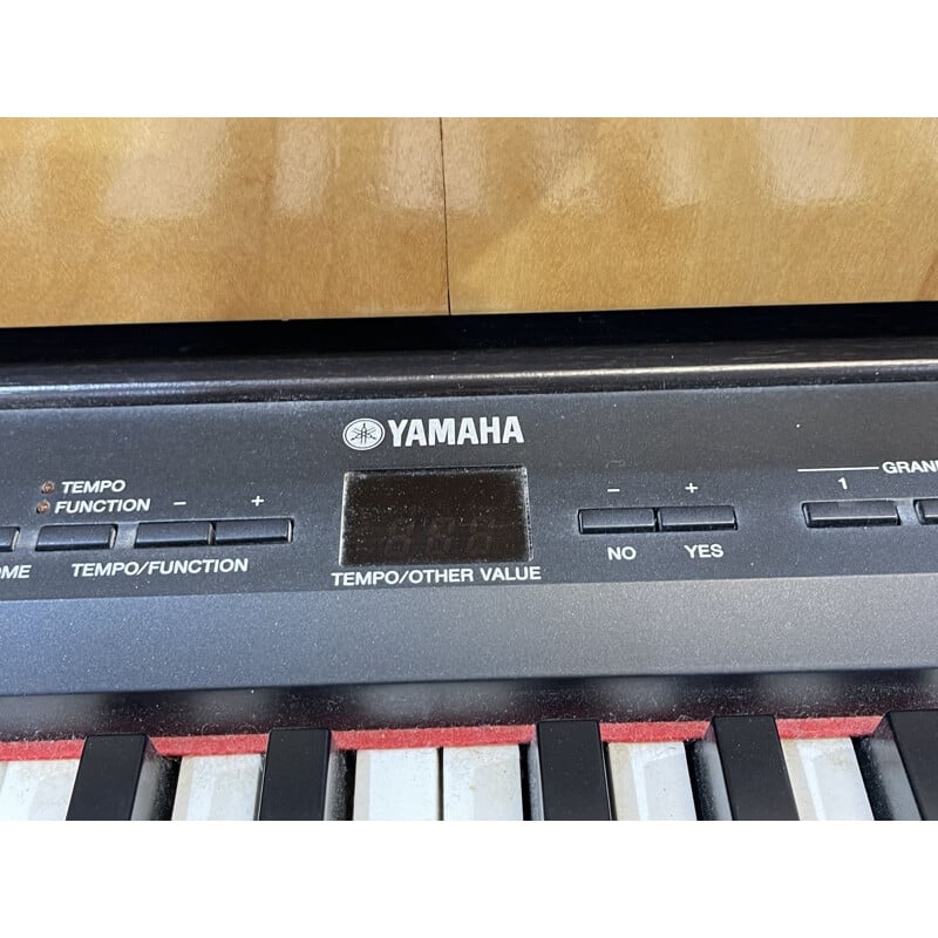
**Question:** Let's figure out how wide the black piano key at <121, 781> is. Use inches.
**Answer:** About 0.5 inches, judging by the image.

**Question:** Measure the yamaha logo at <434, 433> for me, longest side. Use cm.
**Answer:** That's around 3.0 centimetres.

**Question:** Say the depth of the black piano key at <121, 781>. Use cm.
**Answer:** 23.1 centimetres or so.

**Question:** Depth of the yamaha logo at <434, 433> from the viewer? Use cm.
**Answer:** Approximately 25.6 centimetres.

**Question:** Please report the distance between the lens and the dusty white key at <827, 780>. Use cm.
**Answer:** It's 24.0 centimetres away.

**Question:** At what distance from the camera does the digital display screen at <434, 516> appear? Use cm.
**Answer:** 24.5 centimetres, roughly.

